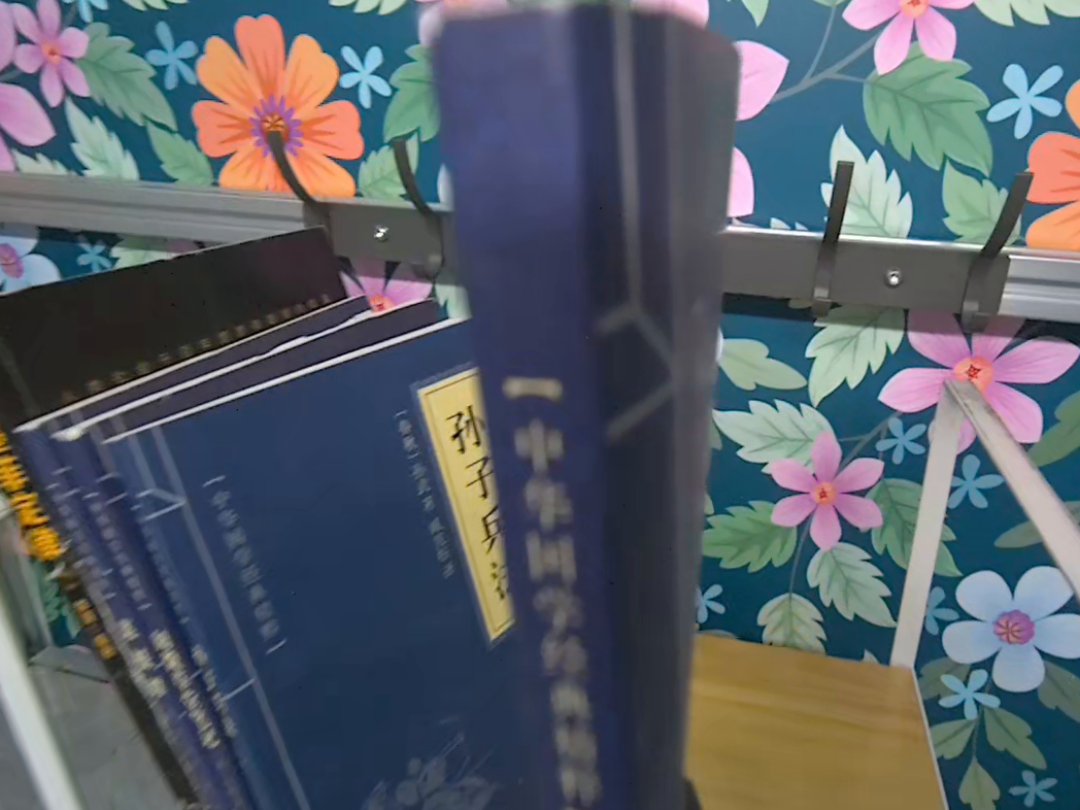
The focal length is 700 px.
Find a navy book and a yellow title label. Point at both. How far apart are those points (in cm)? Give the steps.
Navy book: pixel (314, 488), depth ~ 19.8 cm
Yellow title label: pixel (451, 399), depth ~ 24.3 cm
Gap in the image plane ~ 3.8 cm
Depth gap = 24.3 - 19.8 = 4.5 cm
Total distance = sqrt(gap in the image plane**2 + depth gap**2) = sqrt(3.8**2 + 4.5**2) = 5.9 cm
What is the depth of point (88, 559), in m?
0.18
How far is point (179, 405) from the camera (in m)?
0.18
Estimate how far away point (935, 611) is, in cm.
46.5
